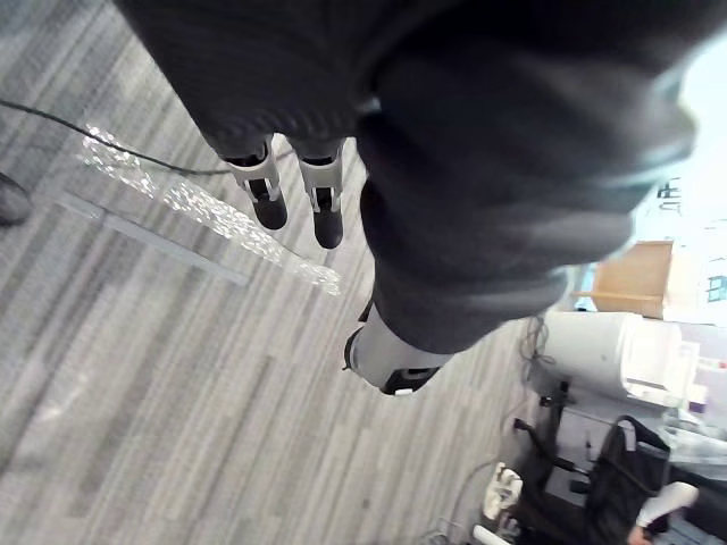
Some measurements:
Q: I want to know how far the spot at x=375, y=445 is from the spot at x=461, y=469.
1) 471 mm
2) 122 mm
3) 240 mm
4) 62 mm
A: 1
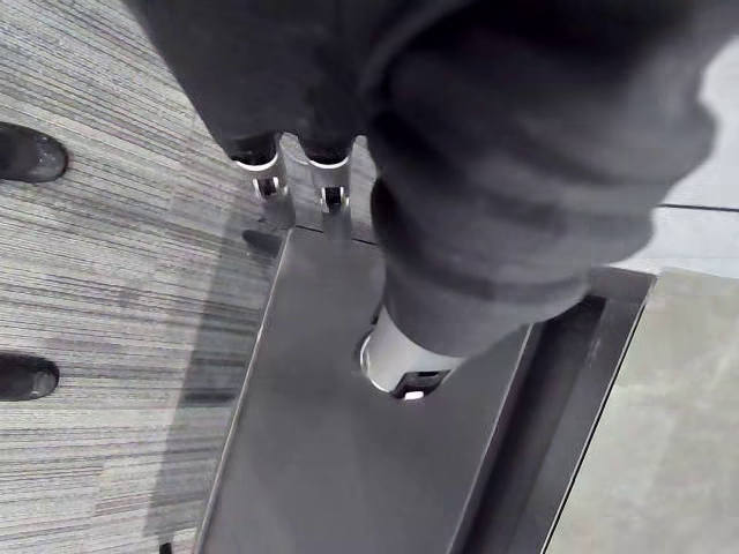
Q: I want to know how far the spot at x=680, y=319 is from the spot at x=579, y=202.
1) 223 mm
2) 132 mm
A: 2
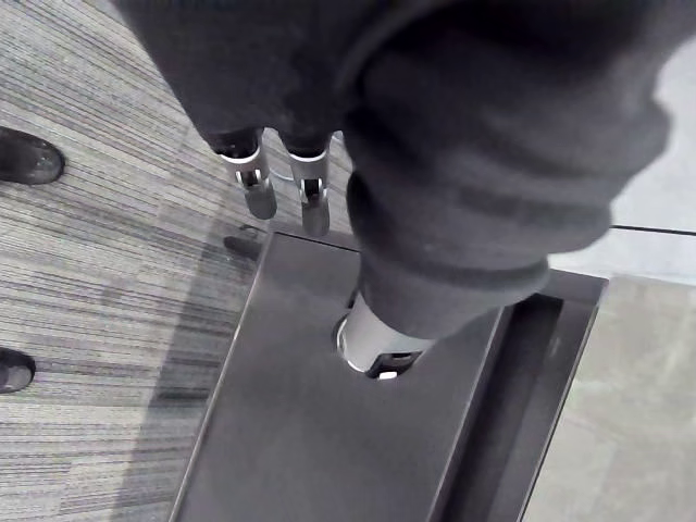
Q: I want to know how far the spot at x=20, y=491 is from the spot at x=545, y=417.
1) 809 mm
2) 426 mm
A: 1
